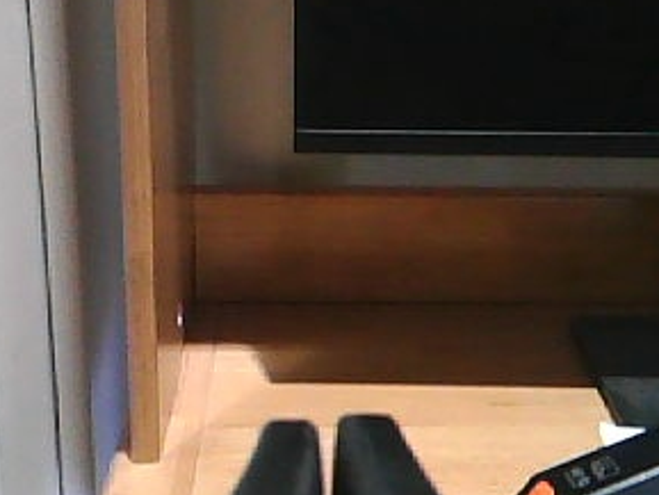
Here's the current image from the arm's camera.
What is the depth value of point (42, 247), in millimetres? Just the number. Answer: 638
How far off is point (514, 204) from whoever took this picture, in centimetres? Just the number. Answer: 77.9
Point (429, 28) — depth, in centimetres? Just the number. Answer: 58.7
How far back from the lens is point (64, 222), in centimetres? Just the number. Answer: 67.2
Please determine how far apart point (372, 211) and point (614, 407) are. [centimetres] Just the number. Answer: 22.6
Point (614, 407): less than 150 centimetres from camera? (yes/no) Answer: yes
